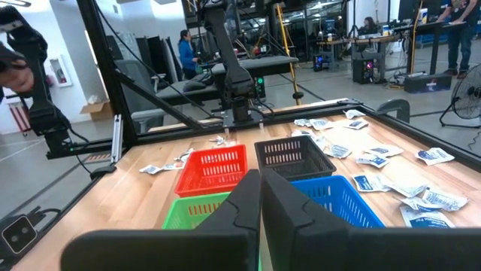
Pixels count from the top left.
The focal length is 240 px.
fingertip plane to the white printed packet at pixel (452, 202): 18.3 centimetres.
the white printed packet at pixel (452, 202) lateral side vs the fingertips: Right.
Image-frame vertical shift to point the gripper at the white printed packet at pixel (452, 202): Down.
